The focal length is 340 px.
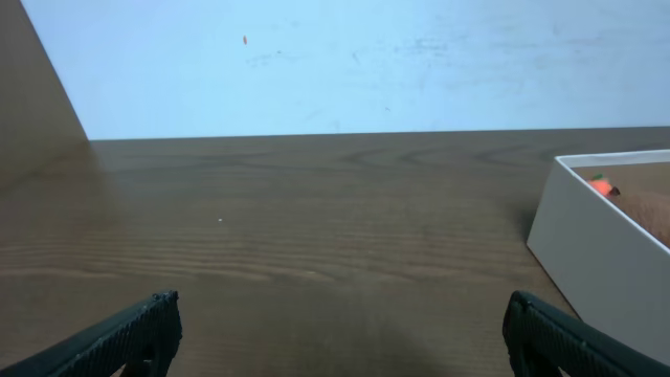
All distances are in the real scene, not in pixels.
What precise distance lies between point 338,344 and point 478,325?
115 mm

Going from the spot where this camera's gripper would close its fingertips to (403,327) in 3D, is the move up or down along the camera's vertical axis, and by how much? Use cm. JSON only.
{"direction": "down", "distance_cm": 7.9}

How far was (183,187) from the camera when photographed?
480mm

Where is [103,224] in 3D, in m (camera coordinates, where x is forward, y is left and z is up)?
(0.416, 0.290, -0.044)

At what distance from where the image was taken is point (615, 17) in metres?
0.486

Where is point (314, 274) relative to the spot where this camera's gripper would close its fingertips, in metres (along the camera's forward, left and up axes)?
(0.234, 0.021, -0.049)

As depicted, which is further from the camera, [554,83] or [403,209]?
[554,83]

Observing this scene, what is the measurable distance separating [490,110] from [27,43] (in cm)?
76.2

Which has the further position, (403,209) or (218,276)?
(403,209)

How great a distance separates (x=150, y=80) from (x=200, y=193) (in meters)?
0.260

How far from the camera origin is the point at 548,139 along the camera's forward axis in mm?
547

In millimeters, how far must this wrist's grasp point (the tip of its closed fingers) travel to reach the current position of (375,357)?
188

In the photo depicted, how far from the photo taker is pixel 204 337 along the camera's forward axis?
276 mm

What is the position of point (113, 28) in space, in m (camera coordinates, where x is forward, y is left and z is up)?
(0.538, 0.359, 0.257)

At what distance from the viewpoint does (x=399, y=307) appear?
0.960ft

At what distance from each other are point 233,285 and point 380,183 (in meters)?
0.233

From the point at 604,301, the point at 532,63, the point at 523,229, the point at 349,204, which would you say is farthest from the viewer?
the point at 532,63

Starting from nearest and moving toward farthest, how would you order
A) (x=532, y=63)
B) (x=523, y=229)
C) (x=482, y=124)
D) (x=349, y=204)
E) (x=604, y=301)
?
(x=604, y=301), (x=523, y=229), (x=349, y=204), (x=532, y=63), (x=482, y=124)

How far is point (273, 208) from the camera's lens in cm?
42.6

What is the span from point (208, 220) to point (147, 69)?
13.02 inches

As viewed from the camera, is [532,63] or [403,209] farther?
[532,63]

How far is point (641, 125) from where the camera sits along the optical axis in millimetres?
567

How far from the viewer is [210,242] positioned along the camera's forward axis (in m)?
0.377

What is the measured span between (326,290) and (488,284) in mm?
148

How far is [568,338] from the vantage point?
0.227 feet

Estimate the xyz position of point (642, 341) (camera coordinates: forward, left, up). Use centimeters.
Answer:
(21.6, -19.5, -9.8)

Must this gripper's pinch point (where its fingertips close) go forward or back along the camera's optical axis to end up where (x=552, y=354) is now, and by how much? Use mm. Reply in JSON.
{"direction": "back", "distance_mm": 21}
